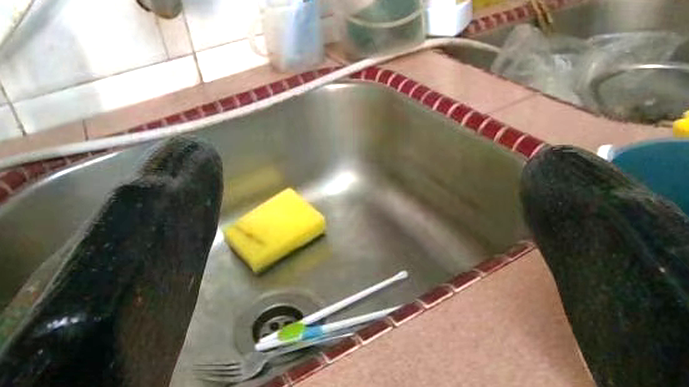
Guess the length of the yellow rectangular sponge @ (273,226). 96 mm.
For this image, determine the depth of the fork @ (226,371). 427 mm.
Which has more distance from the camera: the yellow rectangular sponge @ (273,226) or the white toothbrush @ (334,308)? The yellow rectangular sponge.
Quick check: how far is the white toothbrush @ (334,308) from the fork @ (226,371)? 108 mm.
